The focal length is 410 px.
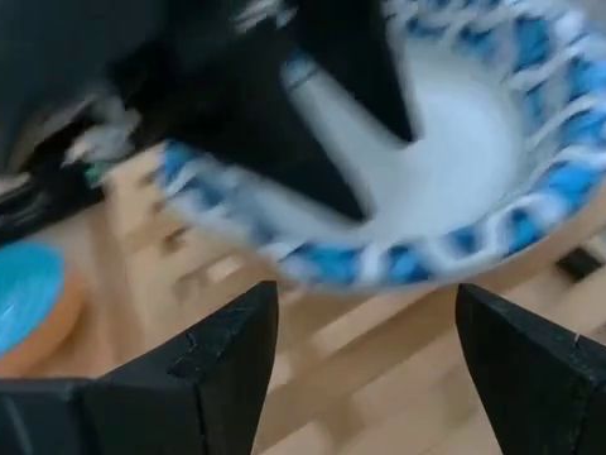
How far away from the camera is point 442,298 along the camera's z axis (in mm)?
144

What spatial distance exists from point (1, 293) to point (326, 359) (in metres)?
0.373

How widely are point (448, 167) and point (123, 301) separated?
337 mm

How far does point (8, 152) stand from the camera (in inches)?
3.55

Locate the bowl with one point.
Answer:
[408,239]

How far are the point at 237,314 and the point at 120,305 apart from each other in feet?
1.168

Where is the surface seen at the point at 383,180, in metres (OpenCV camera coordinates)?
(0.037, -0.021, 0.185)

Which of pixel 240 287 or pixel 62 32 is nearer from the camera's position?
pixel 62 32

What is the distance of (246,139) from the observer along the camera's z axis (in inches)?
5.18

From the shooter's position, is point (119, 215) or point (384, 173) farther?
point (119, 215)

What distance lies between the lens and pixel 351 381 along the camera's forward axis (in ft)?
0.444

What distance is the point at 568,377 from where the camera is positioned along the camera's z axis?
0.061m

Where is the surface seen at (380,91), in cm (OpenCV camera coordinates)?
(3.3, -5.6, 16.9)

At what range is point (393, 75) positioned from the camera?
16.4 centimetres

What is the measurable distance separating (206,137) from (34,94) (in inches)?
2.42

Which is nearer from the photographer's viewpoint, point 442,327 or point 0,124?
point 0,124

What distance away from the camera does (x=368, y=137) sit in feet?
0.641

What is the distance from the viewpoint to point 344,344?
0.142 meters
